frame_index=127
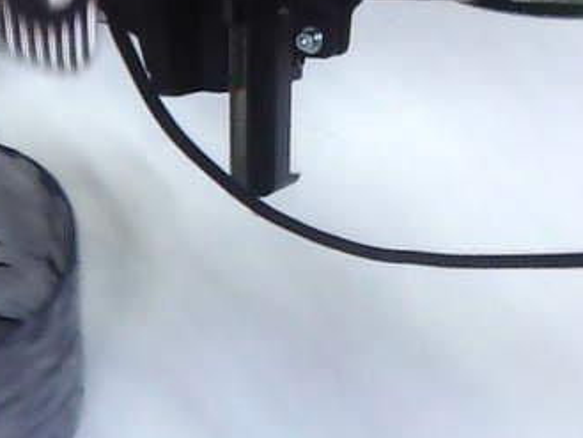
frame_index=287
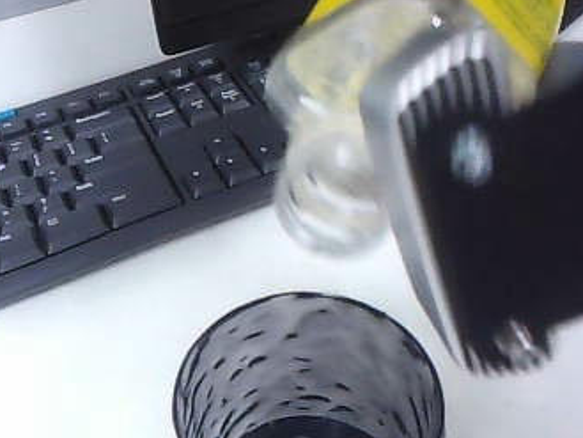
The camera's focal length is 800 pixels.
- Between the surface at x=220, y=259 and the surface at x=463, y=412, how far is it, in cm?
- around 14 cm
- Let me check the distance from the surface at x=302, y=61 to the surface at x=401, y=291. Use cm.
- around 20 cm
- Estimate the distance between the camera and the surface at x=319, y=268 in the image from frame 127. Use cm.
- around 34 cm
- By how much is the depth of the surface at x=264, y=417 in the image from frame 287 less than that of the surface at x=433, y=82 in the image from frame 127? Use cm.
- 13 cm
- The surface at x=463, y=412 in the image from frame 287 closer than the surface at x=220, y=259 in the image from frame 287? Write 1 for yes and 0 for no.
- 1
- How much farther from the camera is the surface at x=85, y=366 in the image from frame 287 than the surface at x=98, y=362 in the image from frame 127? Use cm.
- 6 cm
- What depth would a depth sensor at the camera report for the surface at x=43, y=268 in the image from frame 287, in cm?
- around 38 cm
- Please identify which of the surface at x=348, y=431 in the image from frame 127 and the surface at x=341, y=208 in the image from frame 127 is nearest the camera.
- the surface at x=348, y=431 in the image from frame 127
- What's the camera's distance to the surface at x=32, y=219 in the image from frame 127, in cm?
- around 25 cm
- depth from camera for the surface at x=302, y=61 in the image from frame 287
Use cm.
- around 21 cm
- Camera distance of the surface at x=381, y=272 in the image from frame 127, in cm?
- around 34 cm
